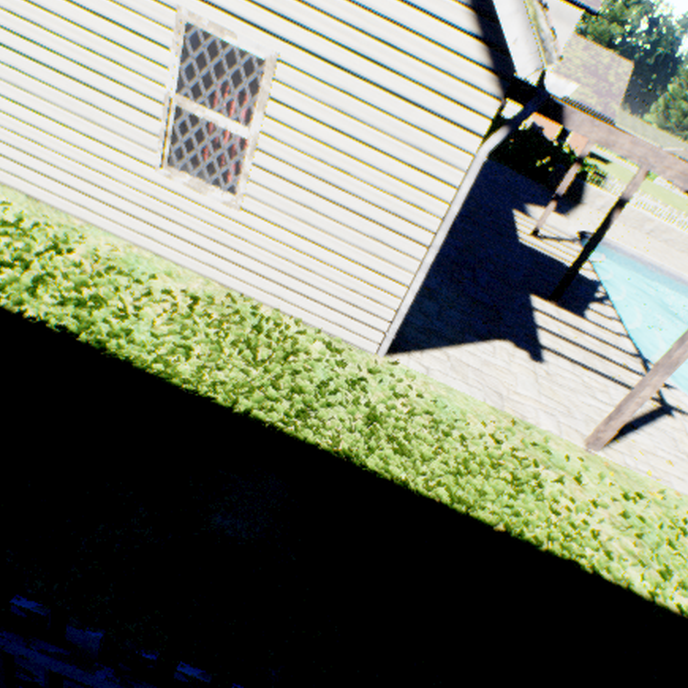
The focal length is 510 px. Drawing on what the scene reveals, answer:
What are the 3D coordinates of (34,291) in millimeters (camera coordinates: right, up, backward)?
(-2904, 464, -4891)

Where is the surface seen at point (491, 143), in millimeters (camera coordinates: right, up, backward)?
(1427, 1911, -5099)

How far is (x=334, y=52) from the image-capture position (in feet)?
16.5

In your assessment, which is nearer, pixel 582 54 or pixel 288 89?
pixel 288 89

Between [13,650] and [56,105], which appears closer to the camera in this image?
[13,650]

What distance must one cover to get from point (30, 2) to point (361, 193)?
372cm

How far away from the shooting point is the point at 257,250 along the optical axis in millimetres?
6115

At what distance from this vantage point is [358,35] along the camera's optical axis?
4924 mm

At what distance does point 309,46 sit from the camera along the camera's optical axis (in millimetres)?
5052

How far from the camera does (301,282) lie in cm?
618

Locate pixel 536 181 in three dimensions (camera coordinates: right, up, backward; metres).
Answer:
(9.04, 7.48, -24.41)

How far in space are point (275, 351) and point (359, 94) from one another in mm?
2679

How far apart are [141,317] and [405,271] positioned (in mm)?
2885

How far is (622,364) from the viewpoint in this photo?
30.8 ft

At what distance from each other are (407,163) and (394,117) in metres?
0.43

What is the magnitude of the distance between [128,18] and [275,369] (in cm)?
366

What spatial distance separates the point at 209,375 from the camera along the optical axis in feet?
16.3

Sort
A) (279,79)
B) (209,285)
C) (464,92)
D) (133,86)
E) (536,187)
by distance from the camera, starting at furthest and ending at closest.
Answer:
(536,187) → (209,285) → (133,86) → (279,79) → (464,92)

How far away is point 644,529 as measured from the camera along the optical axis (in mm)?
5424

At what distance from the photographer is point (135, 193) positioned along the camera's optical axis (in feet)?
20.1

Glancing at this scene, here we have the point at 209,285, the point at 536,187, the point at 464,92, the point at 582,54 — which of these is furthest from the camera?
the point at 582,54

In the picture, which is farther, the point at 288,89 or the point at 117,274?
the point at 117,274

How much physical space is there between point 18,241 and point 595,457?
731 cm
